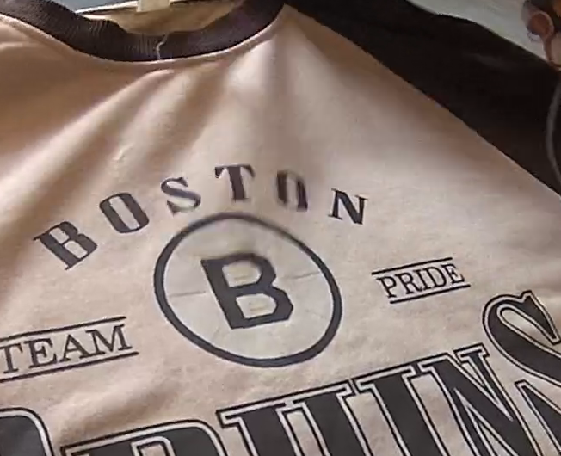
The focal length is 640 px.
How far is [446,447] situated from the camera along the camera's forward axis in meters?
0.177

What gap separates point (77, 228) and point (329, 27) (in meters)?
0.205

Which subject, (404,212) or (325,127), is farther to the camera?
(325,127)

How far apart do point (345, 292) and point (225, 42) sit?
6.13 inches

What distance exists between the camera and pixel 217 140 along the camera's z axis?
26.2 cm

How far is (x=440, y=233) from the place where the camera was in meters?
0.253

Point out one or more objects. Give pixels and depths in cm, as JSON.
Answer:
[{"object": "beige T-shirt", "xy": [87, 144], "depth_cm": 24.0}]

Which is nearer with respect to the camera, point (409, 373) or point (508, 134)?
point (409, 373)

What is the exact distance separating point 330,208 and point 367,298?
4.5cm

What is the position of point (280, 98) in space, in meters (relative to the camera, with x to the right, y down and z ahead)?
(0.000, -0.061, 0.297)

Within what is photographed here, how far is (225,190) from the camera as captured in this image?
239mm

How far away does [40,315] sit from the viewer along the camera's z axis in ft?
0.568

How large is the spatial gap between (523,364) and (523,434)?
3.1cm

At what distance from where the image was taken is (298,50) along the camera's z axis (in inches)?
12.87

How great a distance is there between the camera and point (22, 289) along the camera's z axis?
178 mm

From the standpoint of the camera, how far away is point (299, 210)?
0.241 meters

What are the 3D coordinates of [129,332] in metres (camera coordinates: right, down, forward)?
(-0.043, 0.029, 0.178)

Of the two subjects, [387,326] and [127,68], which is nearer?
[387,326]
